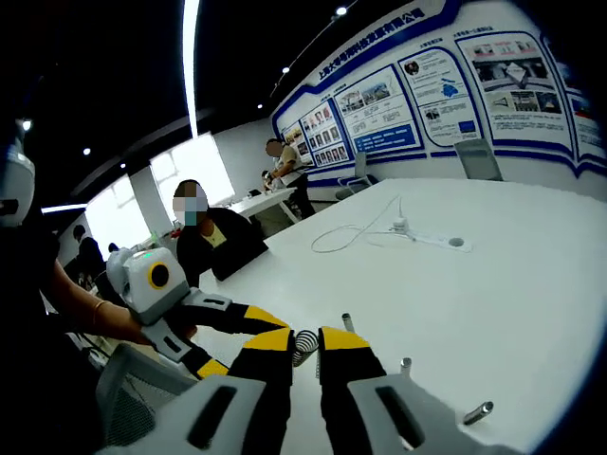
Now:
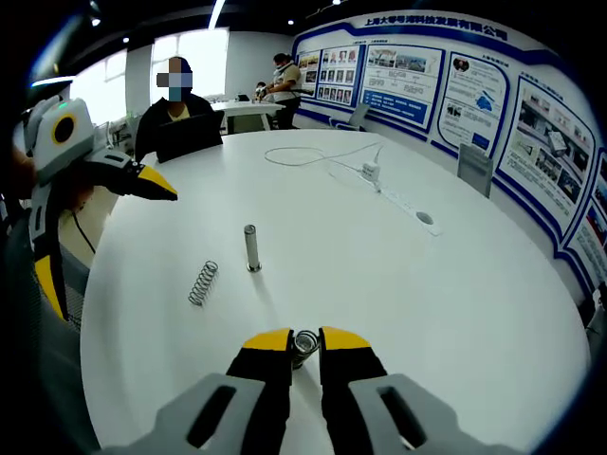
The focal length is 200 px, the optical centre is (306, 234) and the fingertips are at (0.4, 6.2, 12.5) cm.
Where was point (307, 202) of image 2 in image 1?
[369, 277]
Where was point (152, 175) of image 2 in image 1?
[257, 313]
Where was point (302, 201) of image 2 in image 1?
[364, 278]
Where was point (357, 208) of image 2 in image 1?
[405, 264]
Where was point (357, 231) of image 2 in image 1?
[414, 283]
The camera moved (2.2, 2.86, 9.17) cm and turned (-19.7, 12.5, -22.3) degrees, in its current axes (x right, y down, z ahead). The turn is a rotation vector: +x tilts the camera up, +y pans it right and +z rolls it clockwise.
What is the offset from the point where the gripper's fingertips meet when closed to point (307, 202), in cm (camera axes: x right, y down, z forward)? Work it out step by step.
Match in image 1: (369, 277)
Lens distortion: too large to triangulate
Depth by eye ~ 34.0 cm
Right of the camera = (x - centre x) * depth / focal length = (307 - 306) * 34.0 / 200 = 0.2 cm
Down from the camera = (y - centre y) * depth / focal length = (202 - 234) * 34.0 / 200 = -5.4 cm
Offset = (right, down, depth) - fingertips = (0.2, -5.4, 34.0) - (0.4, 6.2, 12.5) = (-0.2, -11.6, 21.5) cm
Would closing now pinch that exact spot? no
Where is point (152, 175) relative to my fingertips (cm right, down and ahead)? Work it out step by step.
Match in image 1: (257, 313)
Lens distortion: too large to triangulate
Depth by eye ~ 14.0 cm
Right of the camera ~ -14.5 cm
Down from the camera ~ -5.5 cm
Offset = (right, down, depth) - fingertips = (-14.5, -5.5, 14.0) - (0.4, 6.2, 12.5) = (-14.9, -11.7, 1.5) cm
Would closing now pinch that exact spot? no
